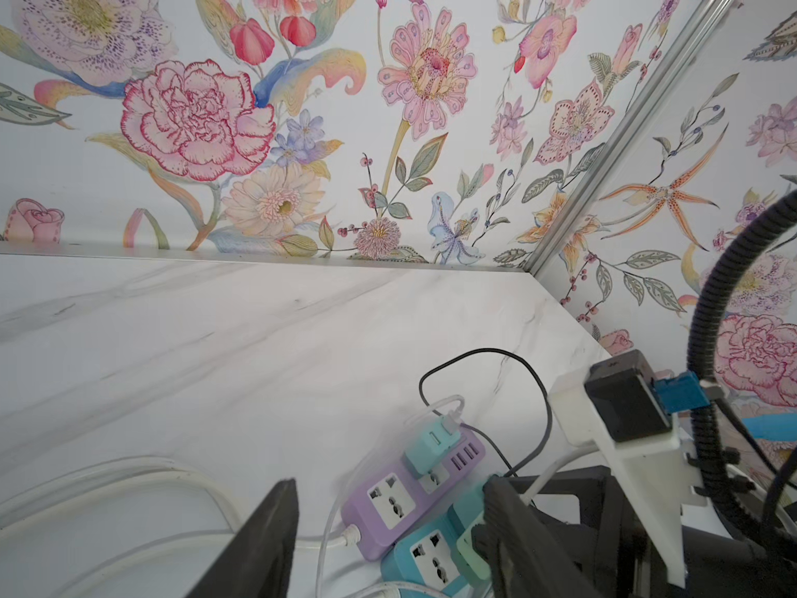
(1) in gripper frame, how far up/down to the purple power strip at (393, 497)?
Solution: down by 183 mm
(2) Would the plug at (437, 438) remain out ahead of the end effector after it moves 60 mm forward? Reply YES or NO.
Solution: YES
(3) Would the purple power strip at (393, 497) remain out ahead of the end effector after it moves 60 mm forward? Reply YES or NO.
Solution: YES
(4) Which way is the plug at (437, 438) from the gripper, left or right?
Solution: right
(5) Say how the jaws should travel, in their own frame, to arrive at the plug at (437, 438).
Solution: right by 38 mm, down by 148 mm and forward by 158 mm
